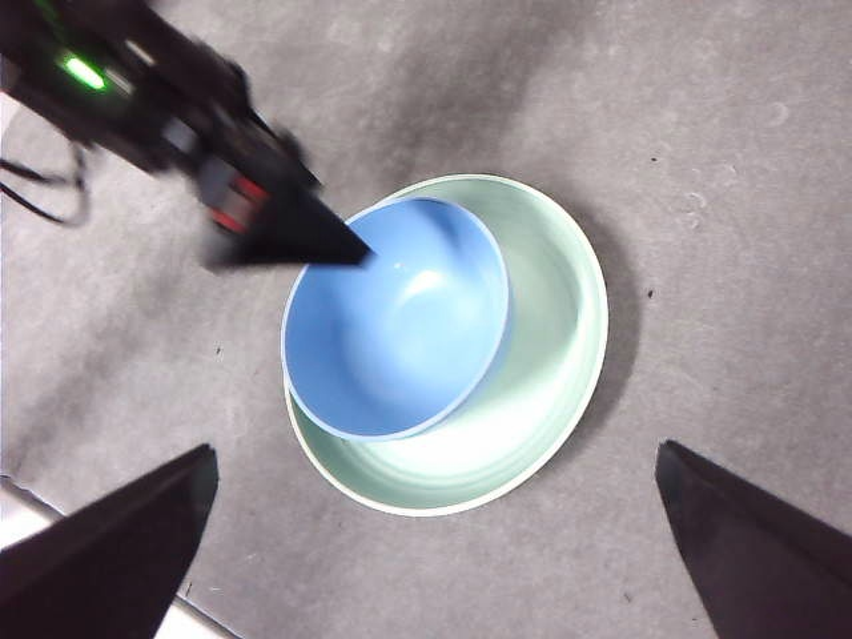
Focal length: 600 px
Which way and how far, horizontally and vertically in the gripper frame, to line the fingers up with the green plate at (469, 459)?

right: 1.7 centimetres, then down: 12.0 centimetres

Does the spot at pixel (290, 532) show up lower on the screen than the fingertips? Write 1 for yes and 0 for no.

1

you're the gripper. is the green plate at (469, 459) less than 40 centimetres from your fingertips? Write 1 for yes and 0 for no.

1

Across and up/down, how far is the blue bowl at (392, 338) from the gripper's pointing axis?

left: 2.8 centimetres, then down: 7.6 centimetres

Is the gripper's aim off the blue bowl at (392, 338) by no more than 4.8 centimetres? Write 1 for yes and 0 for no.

0

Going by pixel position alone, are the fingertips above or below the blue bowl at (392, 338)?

below

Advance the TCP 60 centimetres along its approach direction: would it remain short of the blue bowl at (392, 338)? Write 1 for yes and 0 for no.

0

